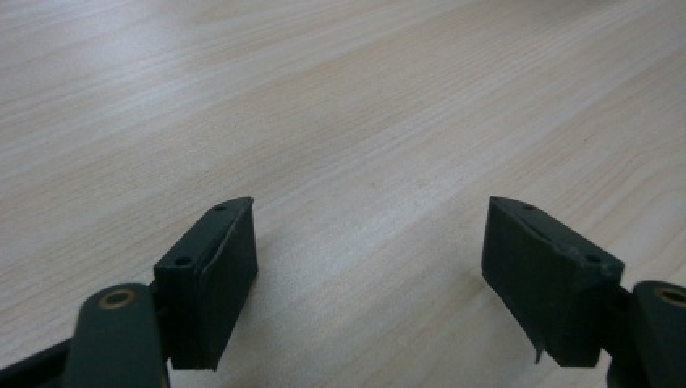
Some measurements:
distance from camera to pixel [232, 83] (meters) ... 0.144
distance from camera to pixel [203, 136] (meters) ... 0.130
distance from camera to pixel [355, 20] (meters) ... 0.171
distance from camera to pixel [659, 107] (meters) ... 0.154
